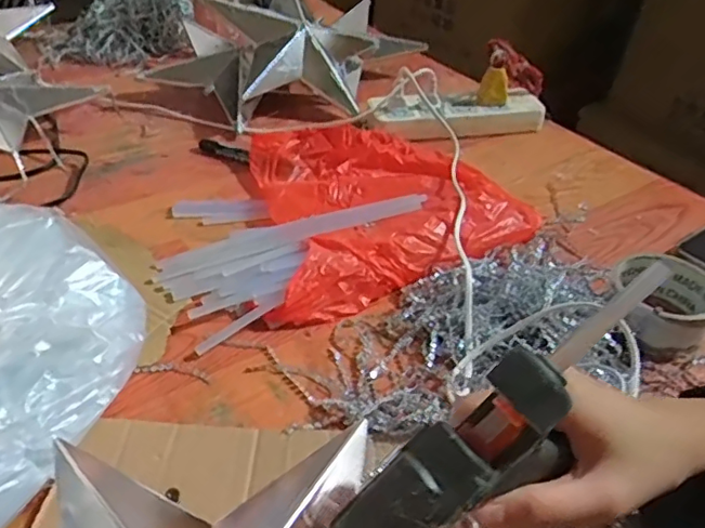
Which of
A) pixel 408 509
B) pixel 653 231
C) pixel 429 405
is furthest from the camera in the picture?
pixel 653 231

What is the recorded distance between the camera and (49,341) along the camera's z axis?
1.252ft

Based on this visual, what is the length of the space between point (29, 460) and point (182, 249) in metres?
0.27

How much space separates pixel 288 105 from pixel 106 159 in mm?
275

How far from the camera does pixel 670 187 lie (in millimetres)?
746

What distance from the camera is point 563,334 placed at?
1.576 feet

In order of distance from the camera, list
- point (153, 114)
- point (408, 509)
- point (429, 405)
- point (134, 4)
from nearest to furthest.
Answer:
1. point (408, 509)
2. point (429, 405)
3. point (153, 114)
4. point (134, 4)

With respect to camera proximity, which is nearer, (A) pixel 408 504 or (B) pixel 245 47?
(A) pixel 408 504

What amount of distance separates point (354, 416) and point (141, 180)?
0.39m

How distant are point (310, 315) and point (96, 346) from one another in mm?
176

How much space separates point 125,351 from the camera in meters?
0.41

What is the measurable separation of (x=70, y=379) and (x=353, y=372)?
0.653 ft

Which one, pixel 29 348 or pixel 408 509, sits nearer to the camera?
pixel 408 509

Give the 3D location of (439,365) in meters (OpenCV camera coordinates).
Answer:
(0.066, 0.077, 0.472)

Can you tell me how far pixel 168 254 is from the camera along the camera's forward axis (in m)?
0.58

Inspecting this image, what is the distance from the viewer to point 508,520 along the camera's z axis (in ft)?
0.79

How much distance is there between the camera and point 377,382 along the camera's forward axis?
0.46 meters

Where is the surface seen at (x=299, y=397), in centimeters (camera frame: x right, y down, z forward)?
(-3.9, 9.9, 45.2)

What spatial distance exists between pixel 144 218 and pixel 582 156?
22.30 inches

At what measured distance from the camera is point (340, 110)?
86.1cm

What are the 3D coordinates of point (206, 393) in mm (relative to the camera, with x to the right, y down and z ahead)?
(-108, 95, 450)

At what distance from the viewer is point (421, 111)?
31.80 inches

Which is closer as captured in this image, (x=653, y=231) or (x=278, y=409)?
(x=278, y=409)
